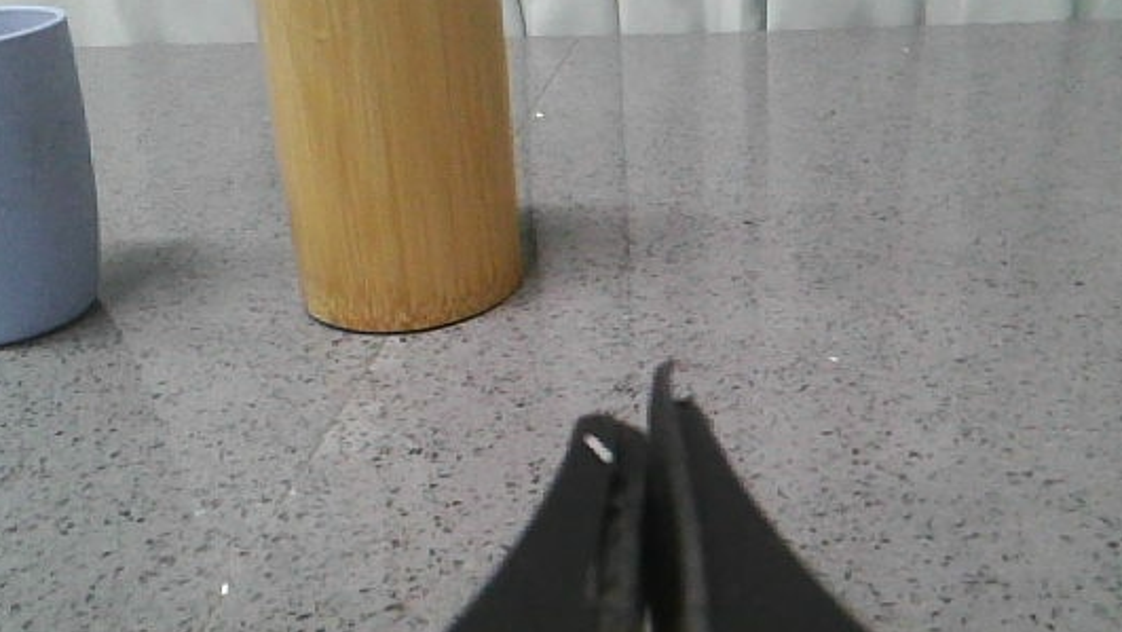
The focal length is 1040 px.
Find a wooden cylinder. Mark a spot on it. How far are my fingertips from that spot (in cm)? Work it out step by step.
Where the fingertips would meet: pixel (649, 489), depth ≈ 11.7 cm
Wooden cylinder: pixel (379, 7), depth ≈ 31.6 cm
Ahead = object depth − fingertip depth = 31.6 − 11.7 = 19.9 cm
Right of the fingertips ≈ -7.7 cm
Down from the fingertips ≈ -9.1 cm
Total distance = √(ahead² + right² + down²) = √(19.9² + (-7.7)² + (-9.1)²) = 23.2 cm
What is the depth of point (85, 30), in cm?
81.7
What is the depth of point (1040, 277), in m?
0.372
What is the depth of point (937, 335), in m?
0.337
